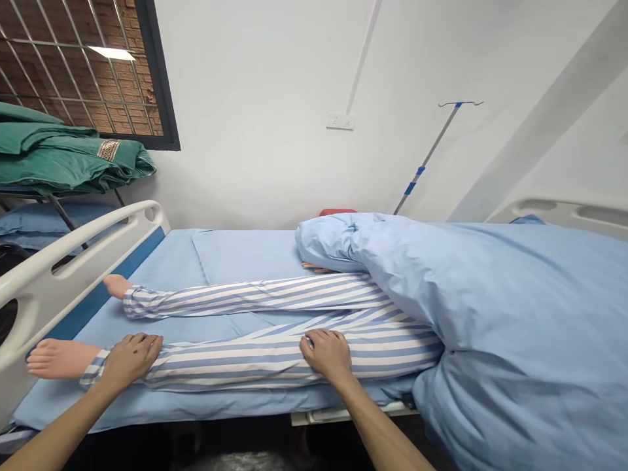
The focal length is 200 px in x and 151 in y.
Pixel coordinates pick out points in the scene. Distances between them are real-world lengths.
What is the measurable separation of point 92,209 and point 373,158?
1904mm

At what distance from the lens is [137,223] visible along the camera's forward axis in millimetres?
689

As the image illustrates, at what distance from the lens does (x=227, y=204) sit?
4.225ft

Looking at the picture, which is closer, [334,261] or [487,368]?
[487,368]

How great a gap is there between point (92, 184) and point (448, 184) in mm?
1951

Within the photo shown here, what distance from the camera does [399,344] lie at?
50.6 cm

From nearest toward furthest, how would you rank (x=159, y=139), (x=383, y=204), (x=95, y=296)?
(x=95, y=296), (x=159, y=139), (x=383, y=204)

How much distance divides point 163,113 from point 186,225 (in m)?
0.909

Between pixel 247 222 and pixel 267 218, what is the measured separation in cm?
15.0

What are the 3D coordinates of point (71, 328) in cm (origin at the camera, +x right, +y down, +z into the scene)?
(-61.6, 31.8, 40.9)

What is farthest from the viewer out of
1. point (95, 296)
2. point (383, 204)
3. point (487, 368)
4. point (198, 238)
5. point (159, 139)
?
point (383, 204)

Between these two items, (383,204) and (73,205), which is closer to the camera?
(73,205)

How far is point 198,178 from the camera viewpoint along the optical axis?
3.908ft

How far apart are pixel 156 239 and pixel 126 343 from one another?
0.674m

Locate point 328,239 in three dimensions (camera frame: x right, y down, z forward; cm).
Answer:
(4.6, 1.9, 73.1)

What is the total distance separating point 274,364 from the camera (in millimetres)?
416

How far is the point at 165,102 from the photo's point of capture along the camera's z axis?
942mm

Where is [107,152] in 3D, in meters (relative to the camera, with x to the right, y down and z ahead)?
(-0.972, -0.526, 0.788)

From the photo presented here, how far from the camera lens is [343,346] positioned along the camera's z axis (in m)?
0.445

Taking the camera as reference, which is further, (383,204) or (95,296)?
(383,204)

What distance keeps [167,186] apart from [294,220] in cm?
93.2

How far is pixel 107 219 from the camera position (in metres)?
0.514

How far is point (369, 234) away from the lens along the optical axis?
0.685m
